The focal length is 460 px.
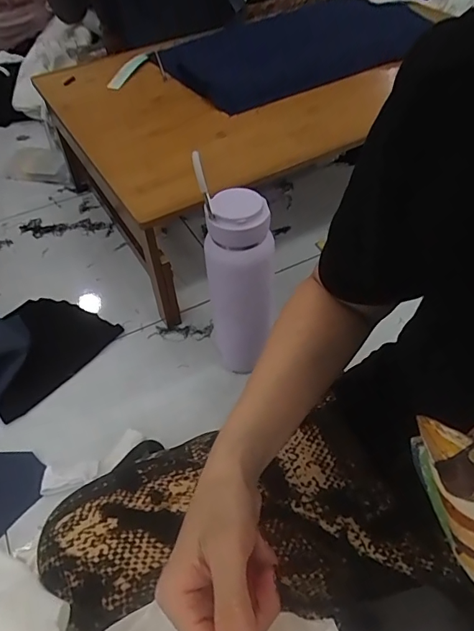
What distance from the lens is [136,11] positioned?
807 mm

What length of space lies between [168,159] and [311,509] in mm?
450

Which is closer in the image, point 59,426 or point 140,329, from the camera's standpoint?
point 59,426

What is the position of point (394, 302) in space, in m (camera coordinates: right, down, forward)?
(0.170, -0.014, 0.502)

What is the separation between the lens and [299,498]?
15.73 inches

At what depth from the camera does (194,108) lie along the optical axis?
690 millimetres

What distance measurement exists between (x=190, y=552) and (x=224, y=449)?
69 mm

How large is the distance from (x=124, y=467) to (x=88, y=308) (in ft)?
0.917

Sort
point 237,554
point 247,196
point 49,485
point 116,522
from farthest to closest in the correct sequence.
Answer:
point 49,485
point 247,196
point 116,522
point 237,554

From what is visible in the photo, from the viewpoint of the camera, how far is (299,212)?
84.9cm

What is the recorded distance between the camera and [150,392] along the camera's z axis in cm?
62.2

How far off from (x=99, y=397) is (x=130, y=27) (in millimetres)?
668

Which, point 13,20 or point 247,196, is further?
point 13,20

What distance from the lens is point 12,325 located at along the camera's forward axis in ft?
2.233

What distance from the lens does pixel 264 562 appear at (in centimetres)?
27.7

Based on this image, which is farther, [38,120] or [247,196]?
[38,120]

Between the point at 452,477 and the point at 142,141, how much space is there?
0.547 m

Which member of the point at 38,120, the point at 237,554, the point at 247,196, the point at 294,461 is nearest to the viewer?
the point at 237,554

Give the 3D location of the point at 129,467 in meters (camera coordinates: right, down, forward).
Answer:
(-0.127, 0.178, 0.543)

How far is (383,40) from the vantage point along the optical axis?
2.718ft

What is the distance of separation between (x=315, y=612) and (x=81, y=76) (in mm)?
825

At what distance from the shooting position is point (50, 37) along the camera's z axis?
3.883 ft

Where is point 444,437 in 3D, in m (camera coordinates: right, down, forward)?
(0.123, 0.073, 0.275)
